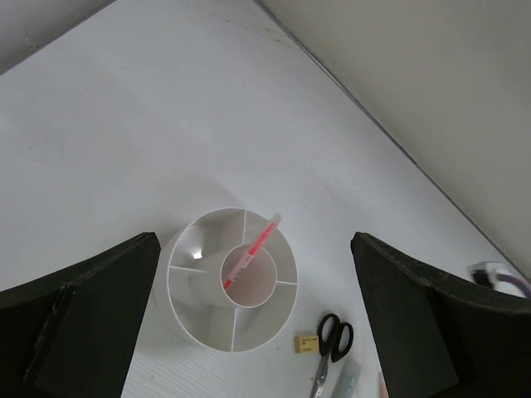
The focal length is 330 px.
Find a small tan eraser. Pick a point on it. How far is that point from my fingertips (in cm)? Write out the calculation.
Where the fingertips would meet: at (254, 239), depth: about 14.9 cm
Small tan eraser: at (307, 344), depth: about 45.0 cm
Forward = object depth - fingertip depth = 45.0 - 14.9 = 30.1 cm
Right of the fingertips: about 6.1 cm
Down from the fingertips: about 18.0 cm
Straight-line distance = sqrt(forward^2 + right^2 + down^2) = sqrt(30.1^2 + 6.1^2 + 18.0^2) = 35.6 cm
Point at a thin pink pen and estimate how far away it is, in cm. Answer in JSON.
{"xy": [244, 261], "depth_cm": 32.6}
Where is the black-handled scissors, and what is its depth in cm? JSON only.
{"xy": [328, 344], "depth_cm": 47.4}
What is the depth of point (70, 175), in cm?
36.4
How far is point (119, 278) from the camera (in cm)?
11.2
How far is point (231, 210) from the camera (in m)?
0.351
